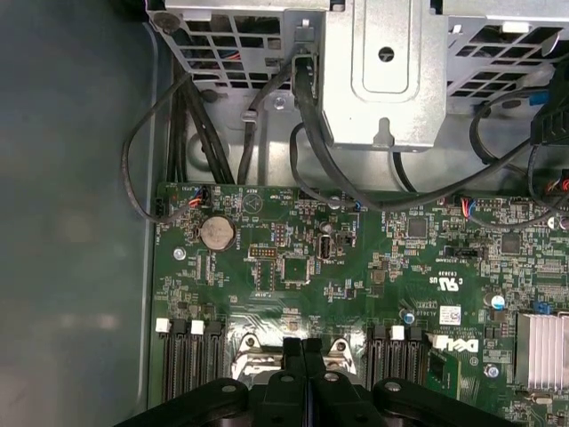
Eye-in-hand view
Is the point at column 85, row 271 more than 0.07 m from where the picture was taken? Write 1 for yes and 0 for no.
1
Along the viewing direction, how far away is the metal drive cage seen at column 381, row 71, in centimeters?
Looks like 13.7 cm.
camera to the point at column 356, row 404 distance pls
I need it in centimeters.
It's about 9.2 cm away.
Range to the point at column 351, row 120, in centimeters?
The point at column 351, row 120 sits about 13.7 cm away.
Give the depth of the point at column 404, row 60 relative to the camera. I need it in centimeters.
It's roughly 13.7 cm from the lens.
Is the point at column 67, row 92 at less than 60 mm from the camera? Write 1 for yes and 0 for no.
0
